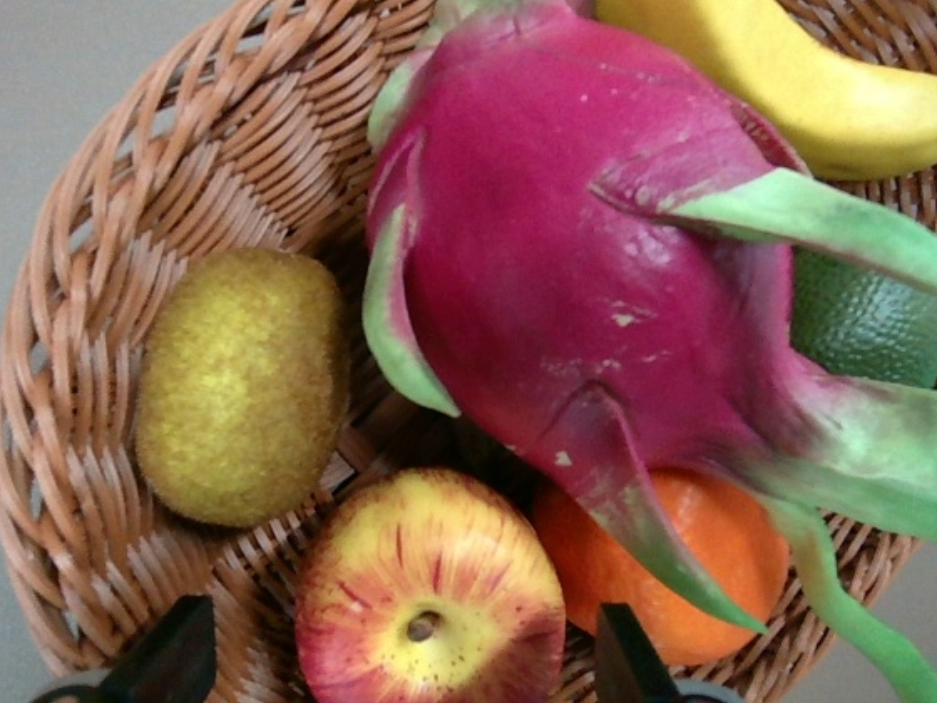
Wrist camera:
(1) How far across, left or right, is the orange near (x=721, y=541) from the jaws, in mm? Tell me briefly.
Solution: From here, 82 mm to the right.
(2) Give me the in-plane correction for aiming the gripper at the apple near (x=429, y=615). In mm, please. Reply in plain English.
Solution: 6 mm to the right and 8 mm up in the gripper's own frame.
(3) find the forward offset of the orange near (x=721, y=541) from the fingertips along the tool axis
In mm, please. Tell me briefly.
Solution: 7 mm from the fingertips.
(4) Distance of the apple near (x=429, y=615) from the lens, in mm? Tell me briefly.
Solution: Its depth is about 160 mm.
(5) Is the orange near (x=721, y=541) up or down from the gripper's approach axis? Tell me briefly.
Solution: You'd move up.
